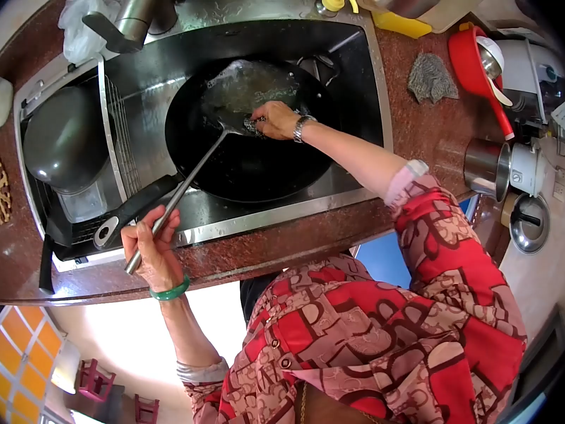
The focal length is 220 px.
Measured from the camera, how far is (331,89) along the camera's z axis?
1.274ft

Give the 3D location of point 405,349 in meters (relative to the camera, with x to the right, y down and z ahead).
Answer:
(0.094, 0.102, 0.120)

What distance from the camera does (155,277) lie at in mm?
237

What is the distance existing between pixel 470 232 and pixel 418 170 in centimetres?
10.4

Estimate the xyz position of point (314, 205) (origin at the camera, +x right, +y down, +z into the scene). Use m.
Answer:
(0.053, -0.010, 0.356)

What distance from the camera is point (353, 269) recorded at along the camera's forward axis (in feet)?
1.388

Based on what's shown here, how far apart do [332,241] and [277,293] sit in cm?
13.9

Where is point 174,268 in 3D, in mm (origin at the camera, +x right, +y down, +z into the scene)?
(-153, 81, 274)

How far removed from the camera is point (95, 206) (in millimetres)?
274

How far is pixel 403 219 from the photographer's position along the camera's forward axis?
24.5cm

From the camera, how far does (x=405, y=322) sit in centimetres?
14.7

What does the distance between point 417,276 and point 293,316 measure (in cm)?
14.6

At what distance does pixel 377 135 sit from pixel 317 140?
5.23 inches

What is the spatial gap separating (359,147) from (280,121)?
0.441 ft

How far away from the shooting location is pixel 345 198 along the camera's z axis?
371mm

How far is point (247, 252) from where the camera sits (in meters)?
0.359

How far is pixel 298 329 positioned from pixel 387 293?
0.102 m

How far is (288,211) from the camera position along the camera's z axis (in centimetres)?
34.7

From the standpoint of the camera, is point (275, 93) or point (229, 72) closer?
point (229, 72)
